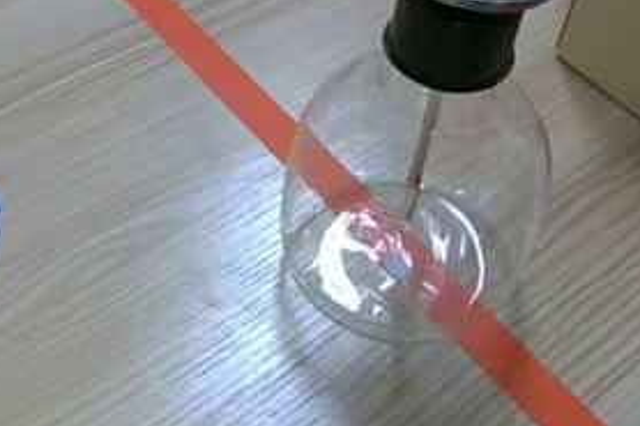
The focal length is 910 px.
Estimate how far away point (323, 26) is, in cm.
44.9
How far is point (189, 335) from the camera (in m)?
0.339
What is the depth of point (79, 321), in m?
0.341
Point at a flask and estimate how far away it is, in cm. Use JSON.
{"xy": [438, 139], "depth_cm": 28.1}
